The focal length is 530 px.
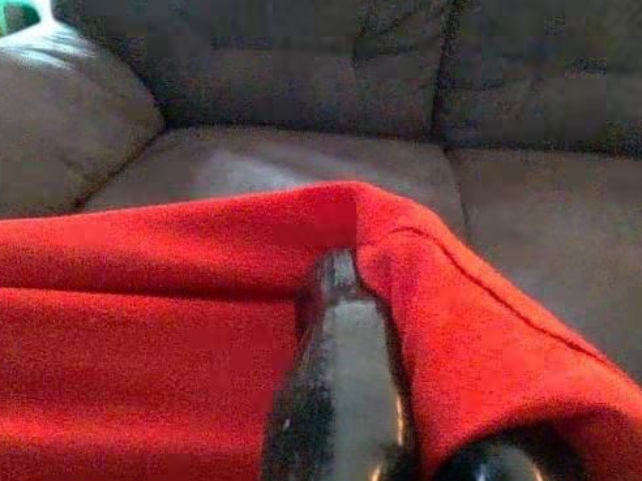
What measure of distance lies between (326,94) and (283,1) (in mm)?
152

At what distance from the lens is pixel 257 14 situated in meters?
0.821

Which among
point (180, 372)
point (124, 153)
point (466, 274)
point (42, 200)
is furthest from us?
point (124, 153)

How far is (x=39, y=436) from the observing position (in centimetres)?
8.9

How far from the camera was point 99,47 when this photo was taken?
0.845m

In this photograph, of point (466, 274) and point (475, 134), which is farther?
point (475, 134)

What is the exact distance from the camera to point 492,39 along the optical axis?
831 millimetres

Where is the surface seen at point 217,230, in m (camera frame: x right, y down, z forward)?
(-0.020, -0.002, 0.102)

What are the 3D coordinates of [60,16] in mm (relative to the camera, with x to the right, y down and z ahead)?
(-432, -372, 873)

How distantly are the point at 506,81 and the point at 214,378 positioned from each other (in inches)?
33.76

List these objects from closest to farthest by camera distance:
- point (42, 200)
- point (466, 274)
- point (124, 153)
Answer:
point (466, 274), point (42, 200), point (124, 153)

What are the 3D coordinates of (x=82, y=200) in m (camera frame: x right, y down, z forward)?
(-0.293, -0.050, 0.643)

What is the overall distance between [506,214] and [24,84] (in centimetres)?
63.5

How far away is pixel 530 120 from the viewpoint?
0.844m

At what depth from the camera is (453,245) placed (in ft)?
0.242

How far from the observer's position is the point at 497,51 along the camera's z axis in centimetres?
83.4

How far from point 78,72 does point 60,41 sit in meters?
0.110

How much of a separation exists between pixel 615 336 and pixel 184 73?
0.706m

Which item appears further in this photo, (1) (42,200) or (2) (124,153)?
(2) (124,153)

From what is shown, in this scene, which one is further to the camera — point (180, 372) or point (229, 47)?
point (229, 47)

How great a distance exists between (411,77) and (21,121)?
56.4 centimetres

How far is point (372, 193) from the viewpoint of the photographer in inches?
3.74

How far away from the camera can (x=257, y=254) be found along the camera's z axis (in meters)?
0.101
